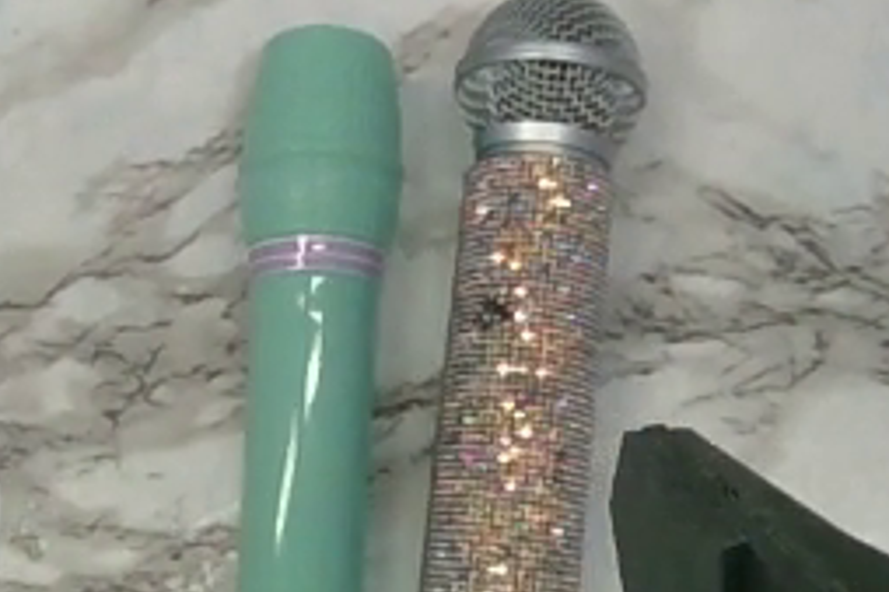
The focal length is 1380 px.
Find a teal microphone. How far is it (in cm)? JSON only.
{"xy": [320, 180], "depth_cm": 36.1}
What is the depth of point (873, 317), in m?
0.372
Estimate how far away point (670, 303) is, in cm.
38.1
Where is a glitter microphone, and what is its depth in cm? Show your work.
Location: (551, 68)
Edge pixels: (435, 447), (589, 460)
Apparent span = sqrt((589 - 435)^2 + (460 - 447)^2) = 155 px
Actual span: about 3.8 cm
Depth = focal length * actual span / apparent span = 1380 * 3.8 / 155 = 33.8 cm
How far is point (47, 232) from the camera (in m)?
0.412
